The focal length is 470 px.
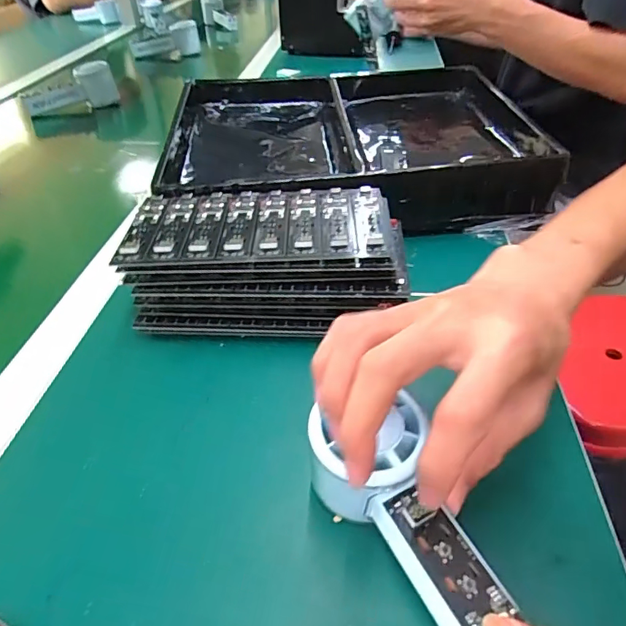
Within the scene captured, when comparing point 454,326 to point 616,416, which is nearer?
point 454,326

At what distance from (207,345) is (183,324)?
2.4 centimetres

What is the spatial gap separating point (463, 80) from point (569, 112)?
0.337 meters

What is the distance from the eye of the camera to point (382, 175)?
1.339 ft

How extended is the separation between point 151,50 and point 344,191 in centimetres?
95.8

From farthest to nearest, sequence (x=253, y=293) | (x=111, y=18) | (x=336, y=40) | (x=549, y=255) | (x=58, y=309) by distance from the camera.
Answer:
(x=111, y=18), (x=336, y=40), (x=58, y=309), (x=253, y=293), (x=549, y=255)

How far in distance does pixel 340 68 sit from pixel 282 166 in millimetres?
639

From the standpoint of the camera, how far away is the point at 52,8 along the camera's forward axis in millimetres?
1665

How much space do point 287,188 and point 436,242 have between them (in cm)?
15.1

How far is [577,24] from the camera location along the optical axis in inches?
24.18

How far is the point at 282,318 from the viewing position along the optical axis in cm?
34.5

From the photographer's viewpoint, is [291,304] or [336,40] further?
[336,40]

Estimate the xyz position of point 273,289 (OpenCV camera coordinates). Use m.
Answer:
(-0.028, -0.016, 0.332)

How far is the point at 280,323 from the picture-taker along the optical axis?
1.139 feet

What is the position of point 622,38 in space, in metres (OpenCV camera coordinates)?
(0.401, -0.356, 0.607)

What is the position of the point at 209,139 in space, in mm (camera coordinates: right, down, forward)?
(-121, -204, 549)

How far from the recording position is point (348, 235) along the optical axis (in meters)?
0.342

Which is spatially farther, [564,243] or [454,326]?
[564,243]

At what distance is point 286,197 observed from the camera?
391mm

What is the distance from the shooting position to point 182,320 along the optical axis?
0.353 metres

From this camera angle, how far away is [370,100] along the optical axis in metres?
0.616

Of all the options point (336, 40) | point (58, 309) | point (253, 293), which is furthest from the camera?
point (336, 40)

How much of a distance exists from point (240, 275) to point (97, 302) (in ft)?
0.475
